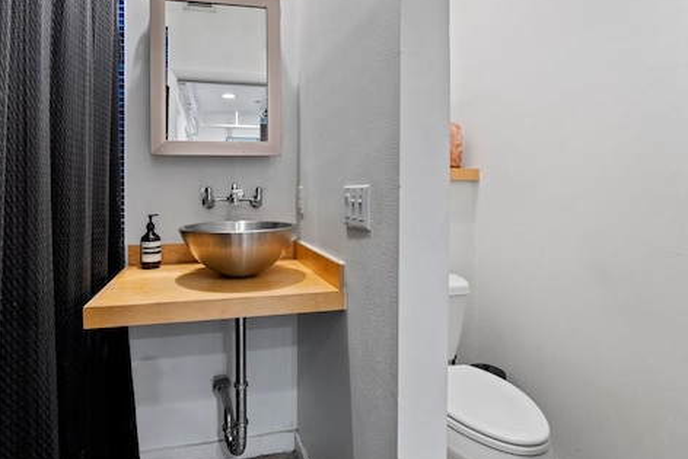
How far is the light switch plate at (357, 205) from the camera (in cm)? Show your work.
Endpoints: (356, 184), (357, 230)
True size ≈ 12.7 cm
Apparent size = √((357 - 356)² + (230 - 184)²) = 46 px
Focal length ≈ 380 px
Depth = focal length × true size / apparent size = 380 × 12.7 / 46 = 104.9 cm
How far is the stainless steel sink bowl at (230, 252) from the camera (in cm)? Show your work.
Endpoints: (179, 231), (294, 231)
True size ≈ 36.8 cm
Apparent size = 294 - 179 = 115 px
Depth = focal length × true size / apparent size = 380 × 36.8 / 115 = 121.6 cm
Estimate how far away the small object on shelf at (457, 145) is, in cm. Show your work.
Endpoints: (456, 122), (456, 168)
True size ≈ 24.4 cm
Apparent size = 168 - 122 = 46 px
Depth = focal length × true size / apparent size = 380 × 24.4 / 46 = 201.6 cm
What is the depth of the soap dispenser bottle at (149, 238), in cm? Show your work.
Endpoints: (151, 214), (150, 269)
True size ≈ 22.1 cm
Apparent size = √((151 - 150)² + (269 - 214)²) = 55 px
Depth = focal length × true size / apparent size = 380 × 22.1 / 55 = 152.7 cm
